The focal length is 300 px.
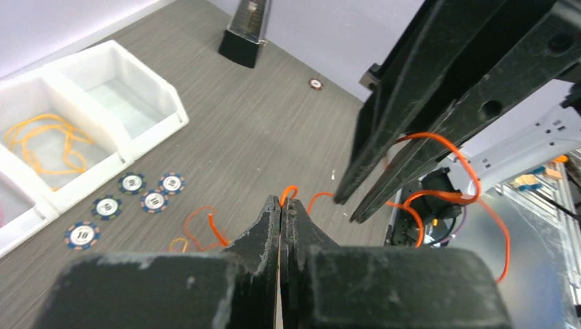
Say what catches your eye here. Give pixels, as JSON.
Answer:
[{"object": "orange cable", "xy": [283, 197]}]

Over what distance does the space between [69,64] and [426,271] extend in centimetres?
58.1

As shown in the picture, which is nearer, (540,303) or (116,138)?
(116,138)

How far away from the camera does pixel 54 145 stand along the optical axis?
0.454 metres

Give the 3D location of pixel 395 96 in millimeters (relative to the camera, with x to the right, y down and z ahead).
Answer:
(50, -32, 140)

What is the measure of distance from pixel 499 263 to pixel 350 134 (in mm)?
458

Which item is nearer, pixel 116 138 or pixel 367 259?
pixel 367 259

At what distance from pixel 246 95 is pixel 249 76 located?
0.064 m

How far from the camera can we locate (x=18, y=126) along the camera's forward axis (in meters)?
0.448

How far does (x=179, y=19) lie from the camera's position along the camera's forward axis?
713 mm

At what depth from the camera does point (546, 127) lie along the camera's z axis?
41.8cm

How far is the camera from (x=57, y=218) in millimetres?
410

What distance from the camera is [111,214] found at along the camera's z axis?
0.436 meters

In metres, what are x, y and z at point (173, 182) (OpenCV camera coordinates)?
(-0.196, 0.029, 0.497)

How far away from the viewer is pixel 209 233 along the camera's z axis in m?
0.477

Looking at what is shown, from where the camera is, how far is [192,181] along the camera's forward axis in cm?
51.2

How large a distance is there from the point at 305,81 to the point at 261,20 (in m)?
0.192
